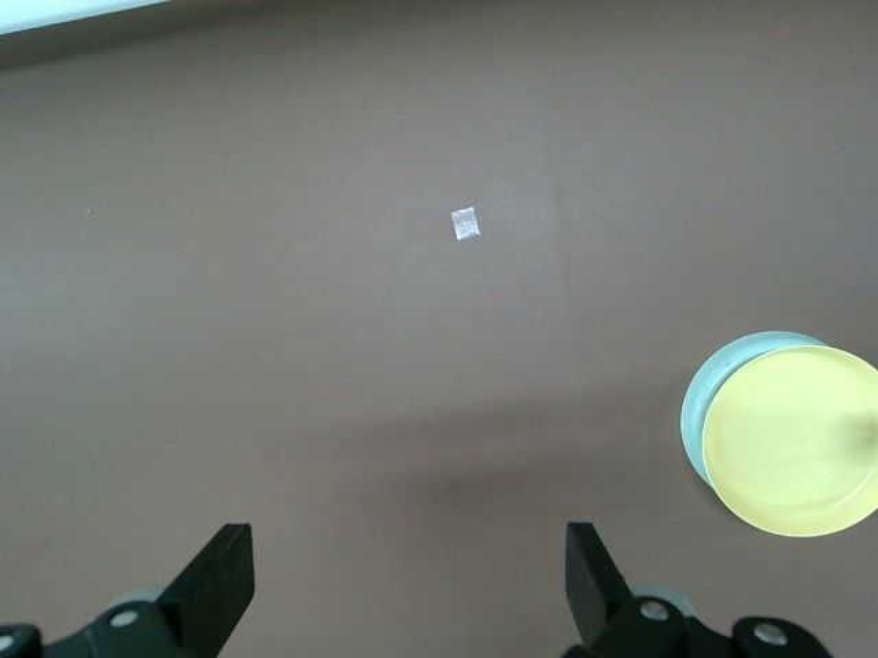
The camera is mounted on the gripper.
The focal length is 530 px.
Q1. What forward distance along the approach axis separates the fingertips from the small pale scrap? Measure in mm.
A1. 393 millimetres.

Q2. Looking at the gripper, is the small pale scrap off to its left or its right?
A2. Right.

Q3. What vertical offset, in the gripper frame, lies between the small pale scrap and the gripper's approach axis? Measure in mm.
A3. Up 147 millimetres.

